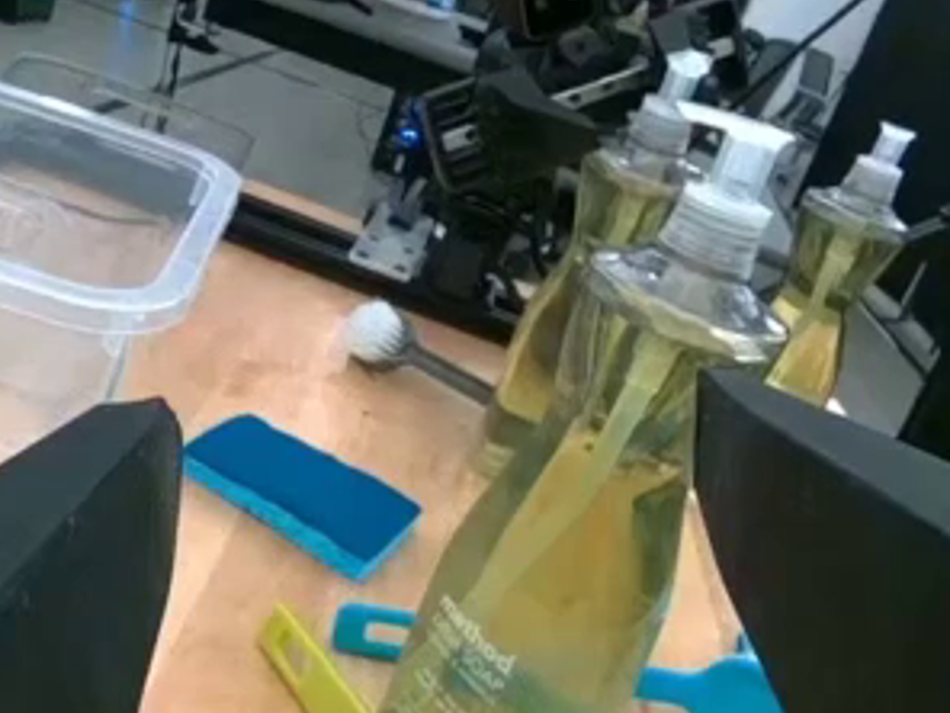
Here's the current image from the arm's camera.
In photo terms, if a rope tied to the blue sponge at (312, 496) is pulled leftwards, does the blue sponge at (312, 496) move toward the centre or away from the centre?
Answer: Away from the centre.
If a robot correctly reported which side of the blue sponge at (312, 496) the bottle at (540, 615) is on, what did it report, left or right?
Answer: Right.
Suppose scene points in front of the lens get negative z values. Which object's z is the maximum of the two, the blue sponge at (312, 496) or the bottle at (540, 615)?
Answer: The bottle.
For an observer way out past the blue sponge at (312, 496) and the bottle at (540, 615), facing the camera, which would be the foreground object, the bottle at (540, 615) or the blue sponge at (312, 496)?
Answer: The blue sponge.
